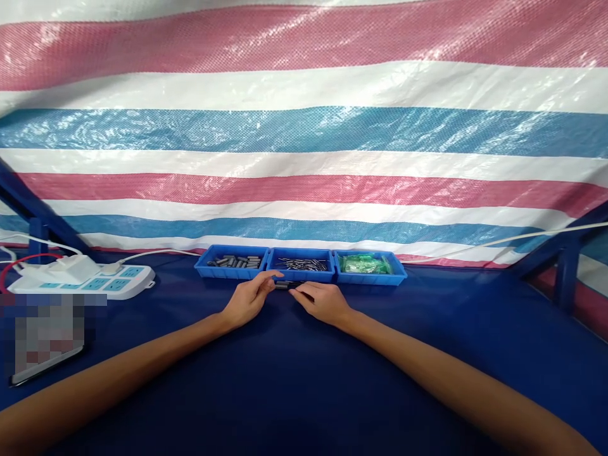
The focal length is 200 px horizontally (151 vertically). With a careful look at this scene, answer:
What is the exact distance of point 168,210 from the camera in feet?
1.329

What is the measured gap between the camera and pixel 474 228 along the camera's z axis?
0.468m

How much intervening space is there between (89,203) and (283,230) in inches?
16.92

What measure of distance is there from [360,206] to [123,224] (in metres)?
0.556

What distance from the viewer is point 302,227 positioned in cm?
44.5

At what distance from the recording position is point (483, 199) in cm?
39.8

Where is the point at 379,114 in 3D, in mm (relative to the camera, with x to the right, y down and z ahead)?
(107, -213, 282)

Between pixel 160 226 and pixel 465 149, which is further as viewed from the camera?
pixel 160 226

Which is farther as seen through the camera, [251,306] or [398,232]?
[398,232]

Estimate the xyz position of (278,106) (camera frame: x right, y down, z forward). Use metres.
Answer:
(-0.037, -0.235, 0.286)

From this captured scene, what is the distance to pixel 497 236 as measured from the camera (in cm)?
47.1

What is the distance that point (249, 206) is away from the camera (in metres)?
0.411

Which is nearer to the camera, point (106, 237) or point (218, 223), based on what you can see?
point (218, 223)

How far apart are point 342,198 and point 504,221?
37.0cm

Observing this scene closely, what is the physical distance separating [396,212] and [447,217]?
113mm

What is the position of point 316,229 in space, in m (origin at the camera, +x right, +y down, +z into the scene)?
(0.028, 0.004, 0.446)

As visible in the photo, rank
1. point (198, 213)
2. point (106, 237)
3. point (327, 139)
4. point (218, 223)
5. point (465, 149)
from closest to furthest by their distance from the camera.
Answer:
1. point (327, 139)
2. point (465, 149)
3. point (198, 213)
4. point (218, 223)
5. point (106, 237)

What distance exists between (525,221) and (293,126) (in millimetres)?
544

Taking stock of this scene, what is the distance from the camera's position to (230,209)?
1.351ft

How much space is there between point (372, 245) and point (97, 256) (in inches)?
29.77

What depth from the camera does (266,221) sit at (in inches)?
17.70

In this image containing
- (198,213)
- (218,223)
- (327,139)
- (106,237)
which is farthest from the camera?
(106,237)

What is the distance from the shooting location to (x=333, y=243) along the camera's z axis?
47.9 centimetres
